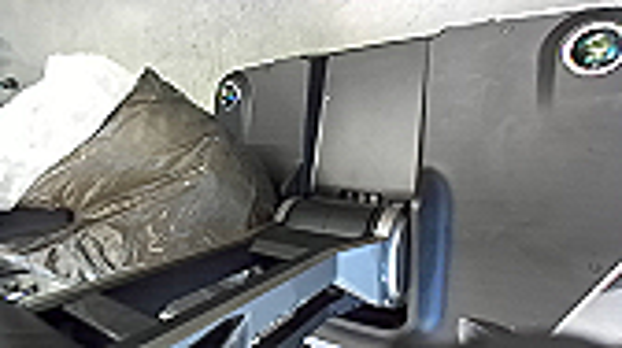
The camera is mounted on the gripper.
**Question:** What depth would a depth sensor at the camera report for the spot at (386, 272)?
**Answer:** 37.6 centimeters

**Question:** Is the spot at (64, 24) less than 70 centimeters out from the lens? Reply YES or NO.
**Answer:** NO

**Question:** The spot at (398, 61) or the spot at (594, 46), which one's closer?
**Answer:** the spot at (594, 46)

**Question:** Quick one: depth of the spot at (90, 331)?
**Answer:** 19.9 centimeters

